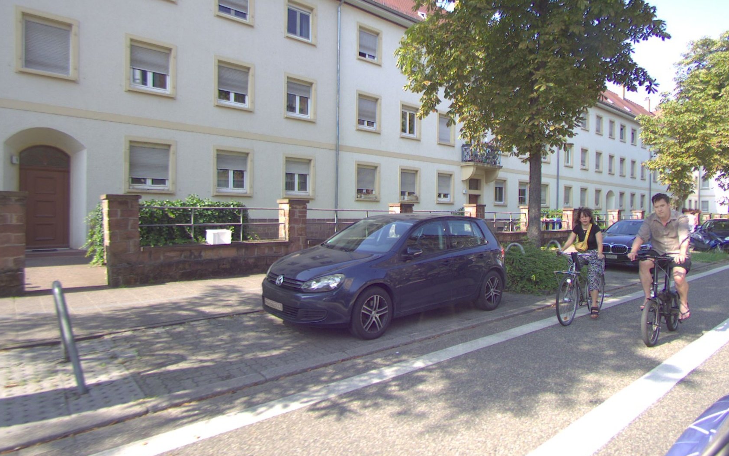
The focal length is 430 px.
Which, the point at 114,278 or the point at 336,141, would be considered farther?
the point at 336,141

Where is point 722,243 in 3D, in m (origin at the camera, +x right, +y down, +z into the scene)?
(14.12, 0.57, 17.17)

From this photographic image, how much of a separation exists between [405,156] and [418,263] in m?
15.5

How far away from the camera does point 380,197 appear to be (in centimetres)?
1974

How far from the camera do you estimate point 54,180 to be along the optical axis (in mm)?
12365

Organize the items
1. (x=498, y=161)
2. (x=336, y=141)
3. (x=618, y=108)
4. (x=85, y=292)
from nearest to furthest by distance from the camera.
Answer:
(x=85, y=292), (x=336, y=141), (x=498, y=161), (x=618, y=108)

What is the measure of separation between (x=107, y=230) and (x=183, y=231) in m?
1.55

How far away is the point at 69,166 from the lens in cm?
1250

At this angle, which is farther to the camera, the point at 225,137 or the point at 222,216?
the point at 225,137

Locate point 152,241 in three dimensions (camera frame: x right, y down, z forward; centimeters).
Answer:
(-401, 25, 809)

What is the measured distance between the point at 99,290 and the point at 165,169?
7476 mm

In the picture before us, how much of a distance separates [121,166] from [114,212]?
6.30 meters

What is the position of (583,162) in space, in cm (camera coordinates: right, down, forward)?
(1694, -491, 3328)

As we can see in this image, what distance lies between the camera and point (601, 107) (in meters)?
35.2

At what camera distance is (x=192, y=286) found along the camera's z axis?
299 inches

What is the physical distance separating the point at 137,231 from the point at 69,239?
21.9ft

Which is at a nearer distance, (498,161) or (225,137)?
(225,137)

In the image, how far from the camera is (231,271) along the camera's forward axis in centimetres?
890

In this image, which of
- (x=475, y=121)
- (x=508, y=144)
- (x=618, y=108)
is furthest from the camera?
(x=618, y=108)

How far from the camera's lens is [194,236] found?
9.06 m

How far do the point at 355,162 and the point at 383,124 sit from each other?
8.00ft

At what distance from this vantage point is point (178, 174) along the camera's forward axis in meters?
14.0

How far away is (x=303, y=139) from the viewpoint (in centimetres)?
1696
